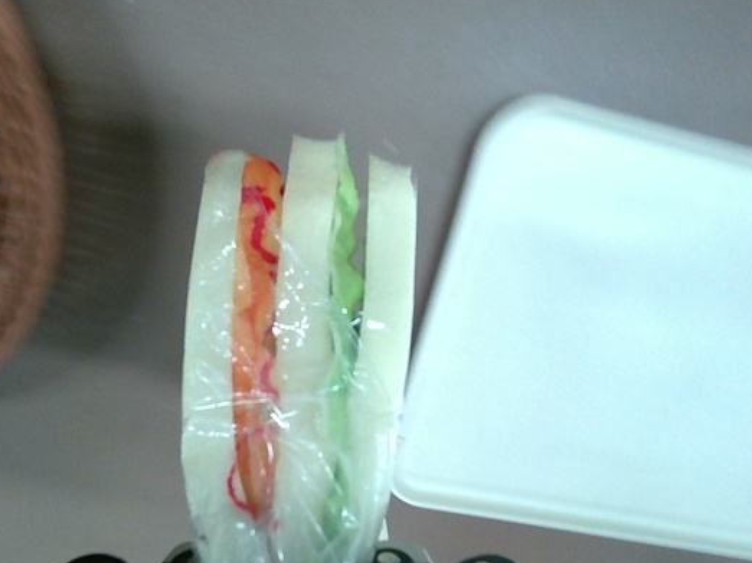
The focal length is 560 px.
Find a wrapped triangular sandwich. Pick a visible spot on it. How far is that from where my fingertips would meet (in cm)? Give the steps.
Where the fingertips would meet: pixel (309, 514), depth ≈ 16.3 cm
Wrapped triangular sandwich: pixel (296, 416), depth ≈ 10.3 cm
Ahead = object depth − fingertip depth = 10.3 − 16.3 = -6.0 cm
Right of the fingertips ≈ 0.2 cm
Down from the fingertips ≈ -3.7 cm
Total distance = √(ahead² + right² + down²) = √((-6.0)² + 0.2² + (-3.7)²) = 7.1 cm
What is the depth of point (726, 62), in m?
0.284
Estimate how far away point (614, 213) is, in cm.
31.1
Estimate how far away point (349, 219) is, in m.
0.121
